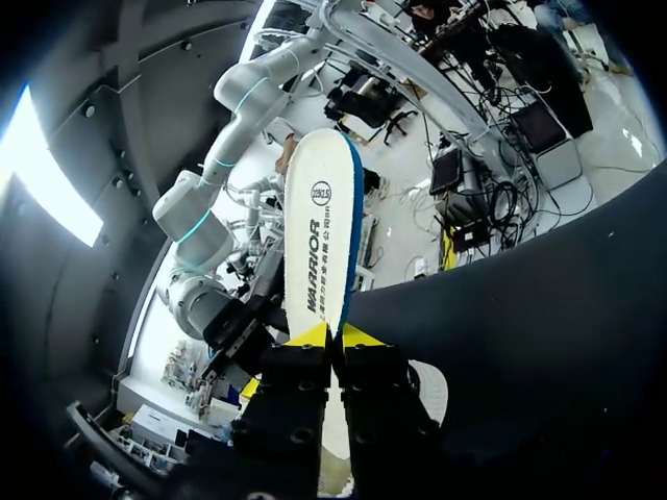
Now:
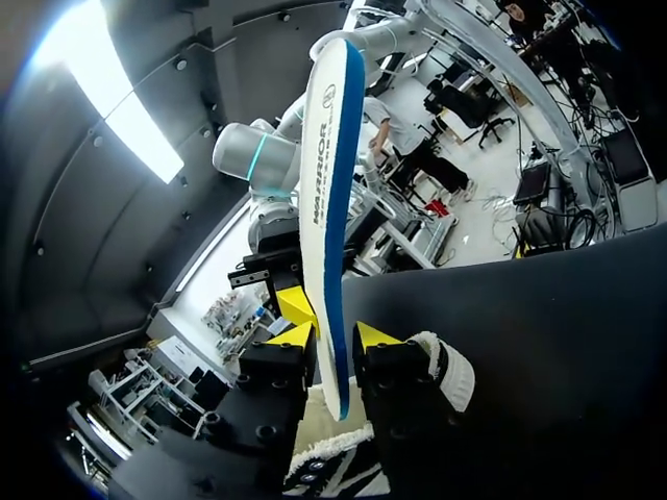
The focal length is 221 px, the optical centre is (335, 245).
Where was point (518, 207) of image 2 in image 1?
[436, 197]
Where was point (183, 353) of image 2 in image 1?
[159, 420]
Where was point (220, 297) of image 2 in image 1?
[171, 352]
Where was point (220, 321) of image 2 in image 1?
[179, 377]
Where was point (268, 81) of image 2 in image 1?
[172, 118]
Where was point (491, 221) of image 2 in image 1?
[410, 212]
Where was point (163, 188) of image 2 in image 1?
[88, 251]
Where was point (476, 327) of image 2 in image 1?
[433, 335]
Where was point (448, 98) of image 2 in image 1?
[349, 104]
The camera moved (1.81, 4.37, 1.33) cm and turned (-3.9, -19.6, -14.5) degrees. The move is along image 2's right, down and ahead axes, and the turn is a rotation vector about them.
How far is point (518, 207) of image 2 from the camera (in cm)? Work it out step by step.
Match in image 1: (436, 197)
Lens distortion: too large to triangulate
Depth ~ 72.9 cm
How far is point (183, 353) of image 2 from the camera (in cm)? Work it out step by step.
Match in image 1: (159, 420)
Lens distortion: too large to triangulate
Depth ~ 297.5 cm
